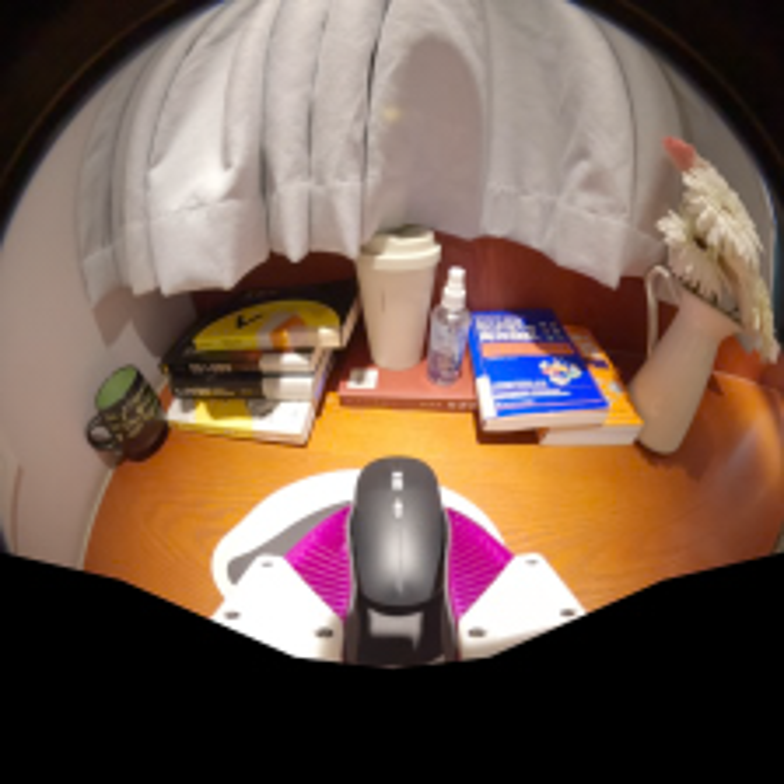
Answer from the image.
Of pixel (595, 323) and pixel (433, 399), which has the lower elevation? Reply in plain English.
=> The one that's lower is pixel (433, 399).
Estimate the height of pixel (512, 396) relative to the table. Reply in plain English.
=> Measured up from the table, pixel (512, 396) is at 5.0 centimeters.
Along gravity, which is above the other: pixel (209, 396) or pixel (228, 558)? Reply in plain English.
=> Of pixel (209, 396) and pixel (228, 558), pixel (209, 396) is higher.
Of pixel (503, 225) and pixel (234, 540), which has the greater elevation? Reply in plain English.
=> The one that's higher is pixel (503, 225).
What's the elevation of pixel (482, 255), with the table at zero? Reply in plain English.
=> Pixel (482, 255) is 13.9 centimeters above the table.
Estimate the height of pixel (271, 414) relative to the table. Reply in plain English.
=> Pixel (271, 414) is 2.5 centimeters above the table.
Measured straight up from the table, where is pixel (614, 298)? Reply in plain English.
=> Pixel (614, 298) is 10.4 centimeters above the table.
